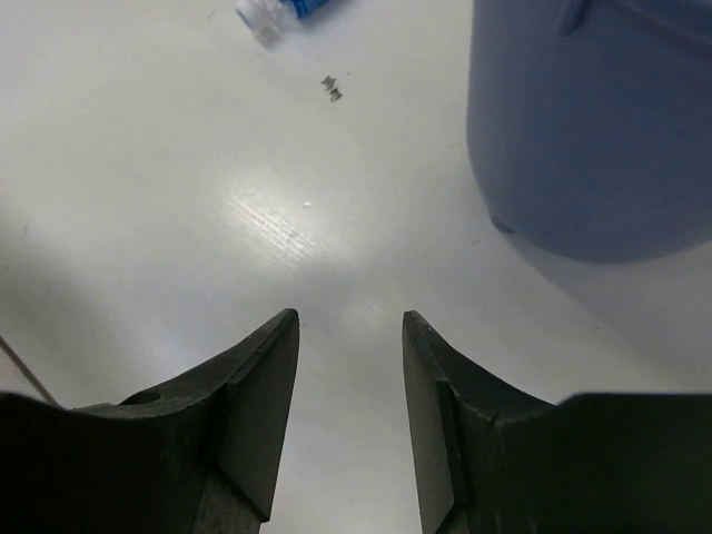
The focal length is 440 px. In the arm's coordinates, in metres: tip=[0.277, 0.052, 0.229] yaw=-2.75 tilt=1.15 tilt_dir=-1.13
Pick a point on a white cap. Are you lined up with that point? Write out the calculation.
White cap: at (258, 19)
Going straight down, the gripper lands at: (389, 359)
Gap right in the picture ~ -0.127 m
Gap up in the picture ~ 0.339 m
Picture right, in the arm's axes = (cos(yaw), sin(yaw)) = (cos(-2.75), sin(-2.75)) = (-0.924, -0.382)
Picture up, in the arm's axes = (-sin(yaw), cos(yaw)) = (0.382, -0.924)
Move = gap right * picture right + gap up * picture up = -0.127 * (-0.924, -0.382) + 0.339 * (0.382, -0.924) = (0.247, -0.265) m
Target = tip + move = (0.277, 0.052) + (0.247, -0.265) = (0.524, -0.213) m
Length of the move = sqrt(0.247**2 + (-0.265)**2) = 0.362 m
Lined up (within 0.02 m)? 0.362 >= 0.02, so no
